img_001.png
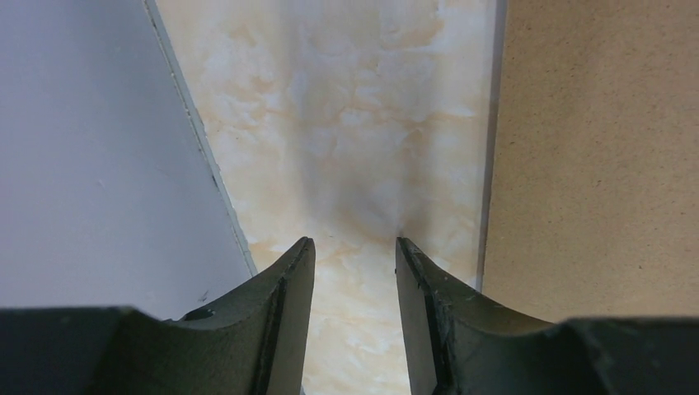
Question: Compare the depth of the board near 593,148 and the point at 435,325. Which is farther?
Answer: board near 593,148

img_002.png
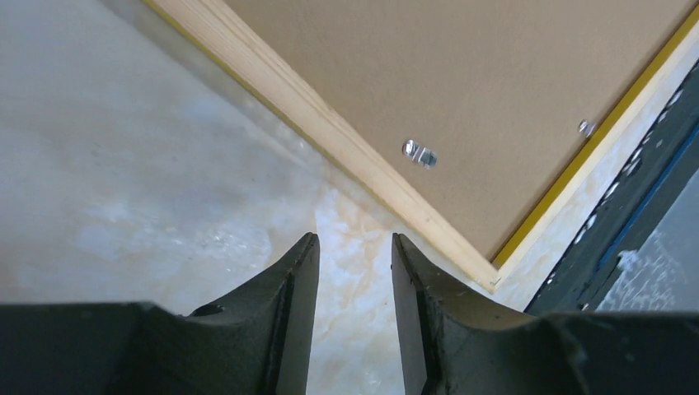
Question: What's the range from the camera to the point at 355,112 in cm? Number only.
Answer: 15.8

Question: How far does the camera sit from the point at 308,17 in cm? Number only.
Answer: 13.4

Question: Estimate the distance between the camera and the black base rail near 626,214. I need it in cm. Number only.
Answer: 33.7

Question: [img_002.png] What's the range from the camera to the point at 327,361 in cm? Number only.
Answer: 22.4

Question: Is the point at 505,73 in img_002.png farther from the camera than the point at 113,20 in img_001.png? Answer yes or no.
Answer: yes

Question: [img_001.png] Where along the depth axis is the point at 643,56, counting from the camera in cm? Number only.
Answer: 8.9

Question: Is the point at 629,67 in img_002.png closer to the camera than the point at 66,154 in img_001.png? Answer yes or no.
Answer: no

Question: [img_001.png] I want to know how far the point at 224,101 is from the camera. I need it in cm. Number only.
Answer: 14.9

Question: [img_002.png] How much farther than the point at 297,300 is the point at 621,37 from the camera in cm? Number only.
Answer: 14.3

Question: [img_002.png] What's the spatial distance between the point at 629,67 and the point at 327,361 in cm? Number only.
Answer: 28.8

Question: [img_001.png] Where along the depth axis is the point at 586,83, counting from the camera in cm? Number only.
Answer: 9.6

